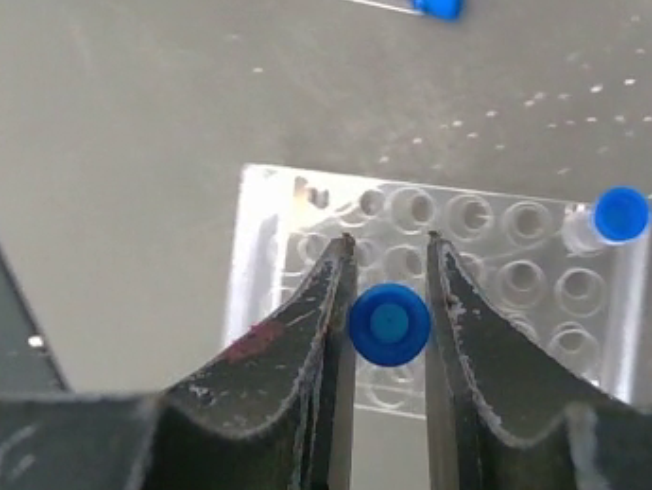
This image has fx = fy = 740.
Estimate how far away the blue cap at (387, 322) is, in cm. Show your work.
Physical size ≈ 1.3 cm
Edges: (361, 296), (417, 352)
Apparent size = sqrt((417 - 361)^2 + (352 - 296)^2) = 79 px
Distance from the camera = focal length * physical size / apparent size = 740 * 1.3 / 79 = 12.2 cm
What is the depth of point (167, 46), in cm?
29.2
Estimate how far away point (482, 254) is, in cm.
26.5
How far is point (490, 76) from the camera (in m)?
0.271
